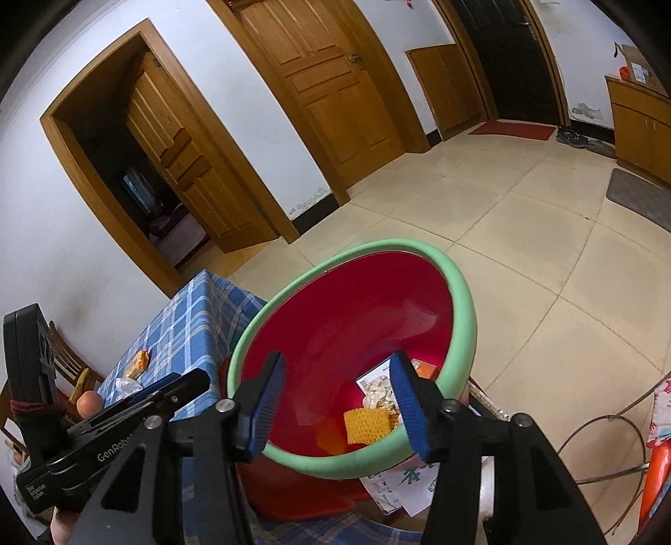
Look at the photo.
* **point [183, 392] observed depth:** 0.5 feet.
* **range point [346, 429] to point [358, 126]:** 6.7 feet.
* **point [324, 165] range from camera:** 5.2 feet.
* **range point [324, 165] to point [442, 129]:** 3.8 feet.
